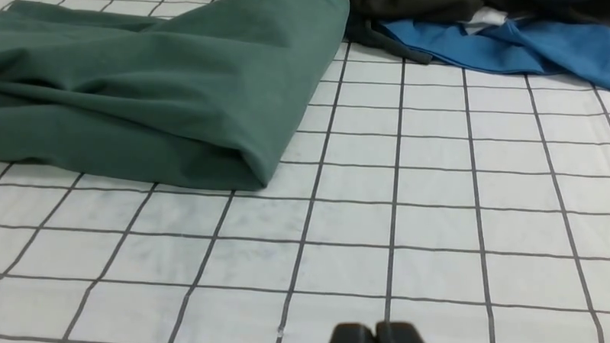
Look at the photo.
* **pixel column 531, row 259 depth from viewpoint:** 14.2 in
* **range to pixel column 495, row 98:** 20.3 in
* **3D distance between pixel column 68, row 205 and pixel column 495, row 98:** 12.1 in
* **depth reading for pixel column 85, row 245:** 15.1 in
